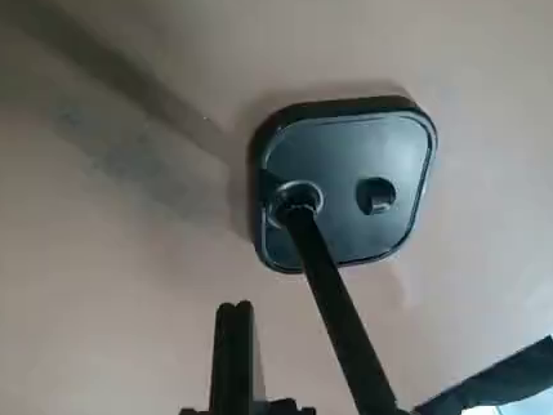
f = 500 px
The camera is 26.1 centimeters above the tabletop.
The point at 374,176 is 1.8 centimeters above the tabletop.
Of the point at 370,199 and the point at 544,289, the point at 544,289 is lower.
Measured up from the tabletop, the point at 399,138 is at 1.7 centimeters.
